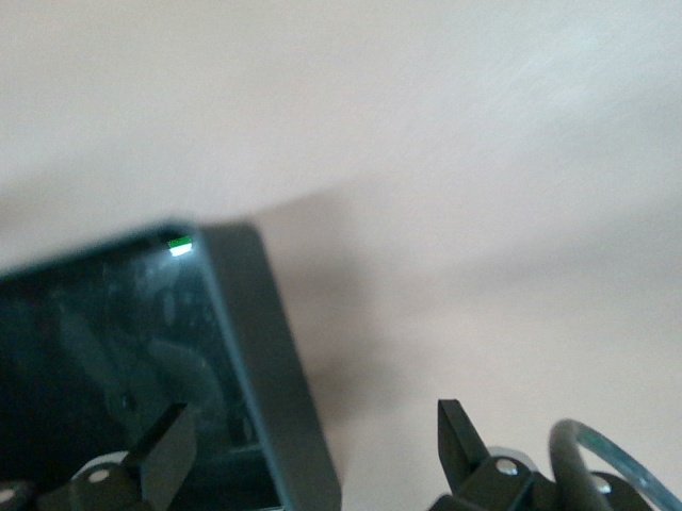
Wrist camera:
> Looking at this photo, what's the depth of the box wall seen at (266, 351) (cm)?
roughly 23.4 cm
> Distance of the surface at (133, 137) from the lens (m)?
roughly 0.285 m
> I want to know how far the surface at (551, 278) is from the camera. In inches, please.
roughly 10.3 in
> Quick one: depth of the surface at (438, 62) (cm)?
roughly 24.9 cm
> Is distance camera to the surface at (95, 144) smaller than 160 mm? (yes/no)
no
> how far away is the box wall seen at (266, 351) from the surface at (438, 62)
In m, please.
roughly 0.200 m
